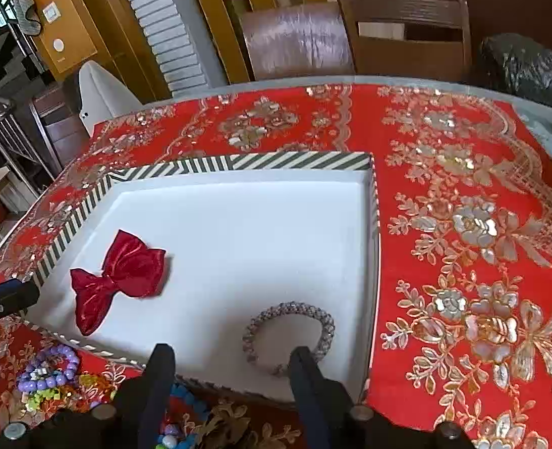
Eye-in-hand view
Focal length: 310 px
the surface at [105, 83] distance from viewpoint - 86.1 cm
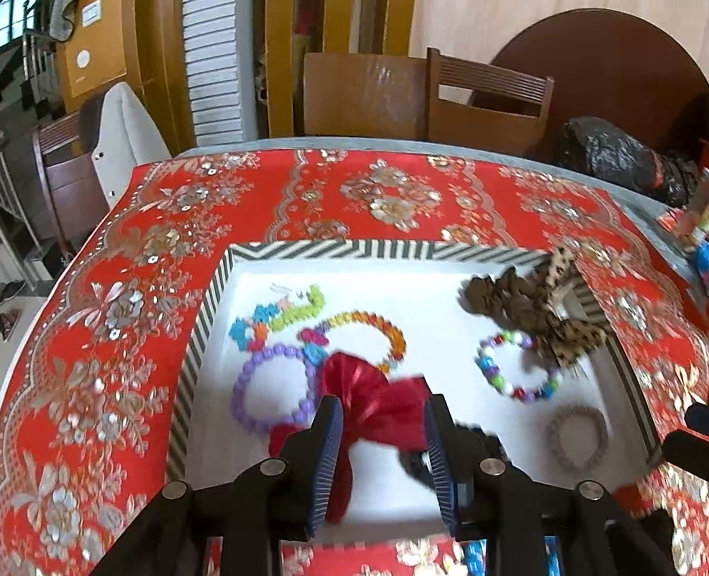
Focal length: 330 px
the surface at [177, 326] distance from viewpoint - 26.2 cm
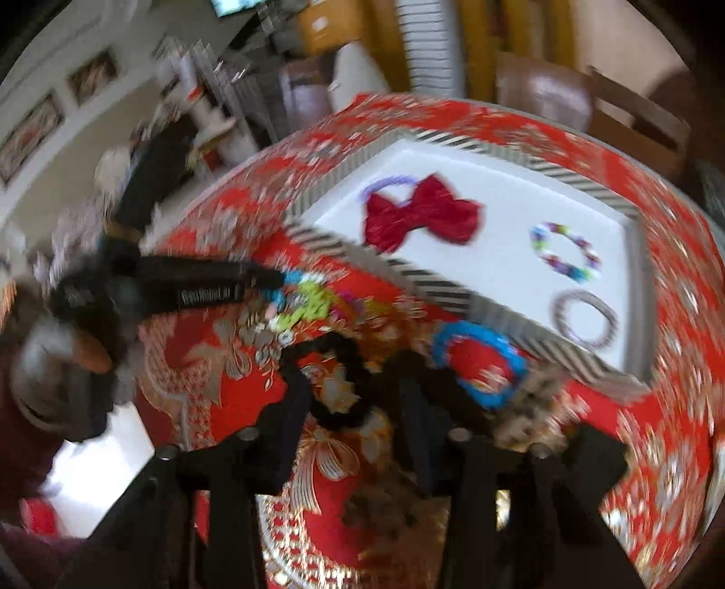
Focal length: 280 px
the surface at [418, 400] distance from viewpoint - 9.8 cm
